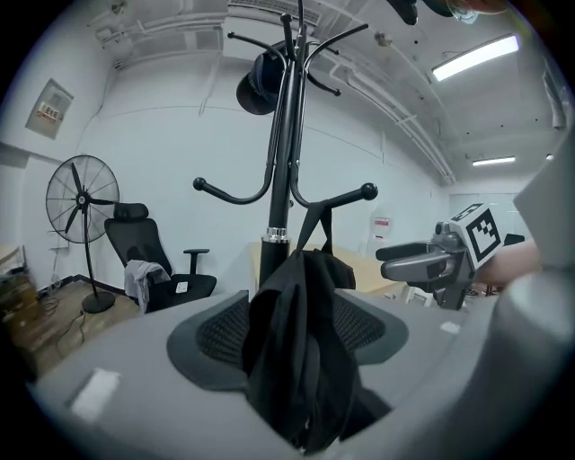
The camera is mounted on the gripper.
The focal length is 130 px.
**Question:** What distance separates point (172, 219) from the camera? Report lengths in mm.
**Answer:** approximately 1017 millimeters

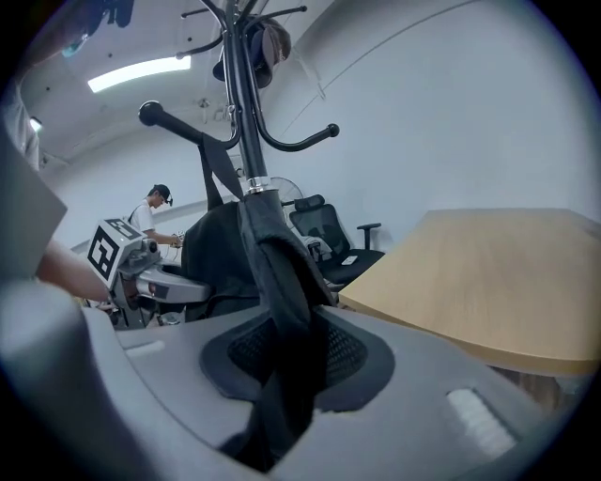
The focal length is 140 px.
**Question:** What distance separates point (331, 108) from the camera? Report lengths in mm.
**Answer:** approximately 1092 millimeters

